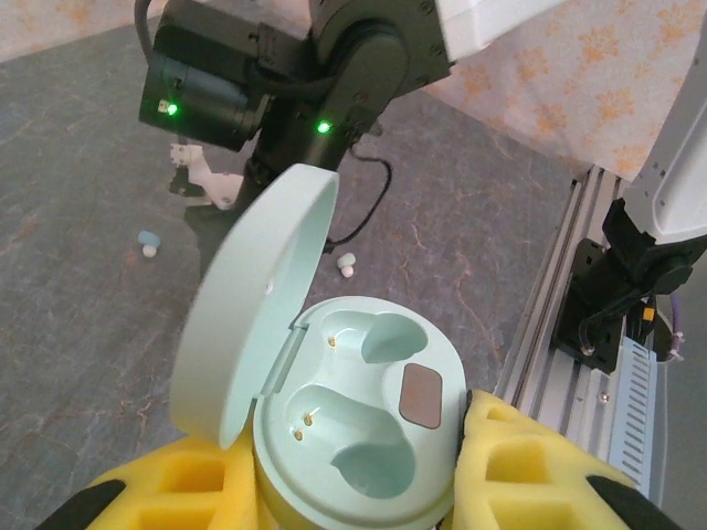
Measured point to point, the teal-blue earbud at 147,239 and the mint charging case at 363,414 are thirty-nine centimetres apart.
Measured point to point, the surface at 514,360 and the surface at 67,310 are forty-two centimetres apart.
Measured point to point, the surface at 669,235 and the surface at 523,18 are twenty-seven centimetres apart.
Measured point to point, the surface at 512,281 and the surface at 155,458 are fifty centimetres apart.
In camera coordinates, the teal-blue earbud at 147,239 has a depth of forty-two centimetres.
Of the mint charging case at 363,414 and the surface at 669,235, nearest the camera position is the mint charging case at 363,414.
